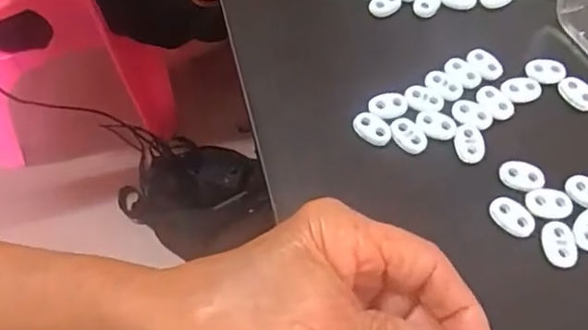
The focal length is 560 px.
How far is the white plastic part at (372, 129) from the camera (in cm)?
32.2
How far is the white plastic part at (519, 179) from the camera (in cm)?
30.1
